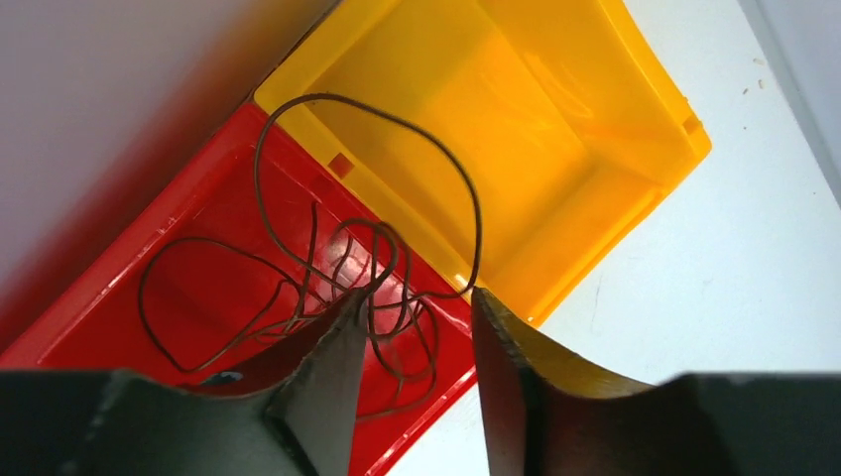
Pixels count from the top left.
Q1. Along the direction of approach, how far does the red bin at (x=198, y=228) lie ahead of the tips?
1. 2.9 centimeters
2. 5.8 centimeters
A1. 2

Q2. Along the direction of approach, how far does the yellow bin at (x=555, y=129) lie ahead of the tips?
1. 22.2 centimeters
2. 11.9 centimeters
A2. 2

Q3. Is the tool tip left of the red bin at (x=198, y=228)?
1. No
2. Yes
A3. 1

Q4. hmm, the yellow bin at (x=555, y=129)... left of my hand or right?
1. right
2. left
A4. 1

